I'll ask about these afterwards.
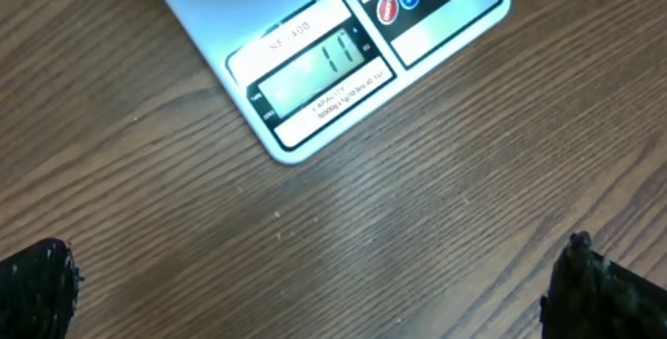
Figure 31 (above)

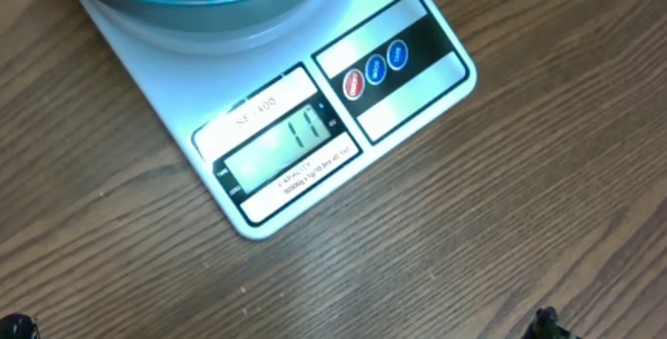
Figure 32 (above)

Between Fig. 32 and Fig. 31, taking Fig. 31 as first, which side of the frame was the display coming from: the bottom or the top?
The top
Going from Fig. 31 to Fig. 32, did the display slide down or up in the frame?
Down
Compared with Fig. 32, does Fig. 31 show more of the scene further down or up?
Down
